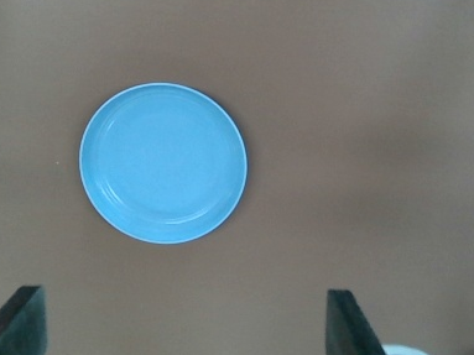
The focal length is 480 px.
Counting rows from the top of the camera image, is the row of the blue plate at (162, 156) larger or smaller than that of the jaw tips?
Smaller
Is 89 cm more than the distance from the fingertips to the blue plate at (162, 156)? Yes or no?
Yes
